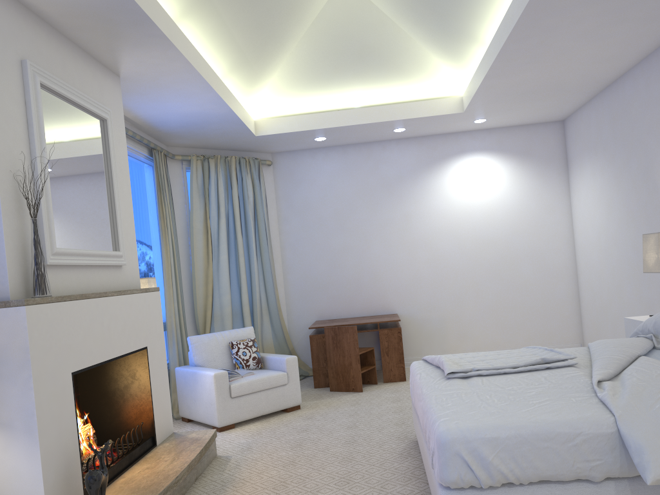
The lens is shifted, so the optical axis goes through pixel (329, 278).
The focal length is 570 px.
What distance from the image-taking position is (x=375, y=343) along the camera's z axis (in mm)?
6306

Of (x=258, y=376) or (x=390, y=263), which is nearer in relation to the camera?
(x=258, y=376)

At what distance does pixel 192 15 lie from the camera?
358 cm

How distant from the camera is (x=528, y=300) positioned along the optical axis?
6.17m

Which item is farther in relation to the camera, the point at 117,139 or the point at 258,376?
the point at 258,376

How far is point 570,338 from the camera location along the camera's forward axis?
6.14 metres

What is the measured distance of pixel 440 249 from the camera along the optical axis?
245 inches

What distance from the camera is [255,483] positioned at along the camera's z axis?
3.16m

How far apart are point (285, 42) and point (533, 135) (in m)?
2.93

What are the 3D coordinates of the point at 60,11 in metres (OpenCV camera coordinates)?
(-1.30, -1.29, 2.75)

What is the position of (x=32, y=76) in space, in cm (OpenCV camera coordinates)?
(-137, -93, 263)

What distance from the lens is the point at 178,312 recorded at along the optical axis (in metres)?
5.16

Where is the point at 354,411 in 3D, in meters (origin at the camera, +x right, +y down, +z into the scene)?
(0.19, 1.06, 4.55)

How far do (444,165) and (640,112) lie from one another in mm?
2139

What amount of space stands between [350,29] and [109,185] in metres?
2.61

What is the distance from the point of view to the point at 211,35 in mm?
3930

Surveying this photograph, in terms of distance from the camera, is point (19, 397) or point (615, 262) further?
point (615, 262)

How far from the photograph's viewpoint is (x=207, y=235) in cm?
570

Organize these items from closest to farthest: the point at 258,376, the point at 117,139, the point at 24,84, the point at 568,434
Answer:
the point at 568,434 → the point at 24,84 → the point at 117,139 → the point at 258,376

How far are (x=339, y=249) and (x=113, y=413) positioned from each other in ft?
11.1

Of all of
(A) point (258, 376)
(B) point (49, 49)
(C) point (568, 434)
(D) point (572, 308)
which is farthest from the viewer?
(D) point (572, 308)

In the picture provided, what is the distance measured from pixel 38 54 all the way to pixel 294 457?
261cm

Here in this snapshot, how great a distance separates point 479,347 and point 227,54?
3.93 m
